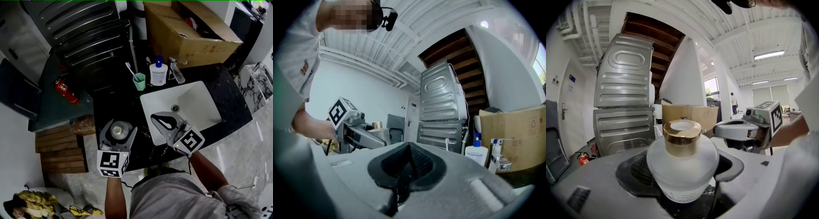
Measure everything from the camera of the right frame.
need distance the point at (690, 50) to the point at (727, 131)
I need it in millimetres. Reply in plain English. Straight-line distance, the point at (690, 50) to the point at (727, 131): 1759 millimetres.
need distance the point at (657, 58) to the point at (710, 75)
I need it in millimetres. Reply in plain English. Straight-line distance, the point at (657, 58) to the point at (710, 75): 3467 millimetres.
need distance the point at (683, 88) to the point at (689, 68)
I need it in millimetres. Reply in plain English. Straight-line distance, the point at (683, 88) to the point at (689, 68): 445 millimetres.
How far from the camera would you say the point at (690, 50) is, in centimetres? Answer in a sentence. The z-distance from the camera to the point at (690, 50) is 124.4 centimetres.
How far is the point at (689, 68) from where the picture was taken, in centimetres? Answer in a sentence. The estimated depth of the point at (689, 68) from the camera is 129.2 centimetres.
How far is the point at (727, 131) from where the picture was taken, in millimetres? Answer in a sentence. The point at (727, 131) sits 134 millimetres from the camera.
